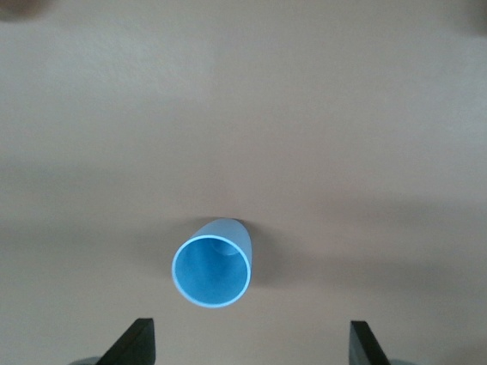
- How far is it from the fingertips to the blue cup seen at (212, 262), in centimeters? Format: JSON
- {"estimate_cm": 25.7}
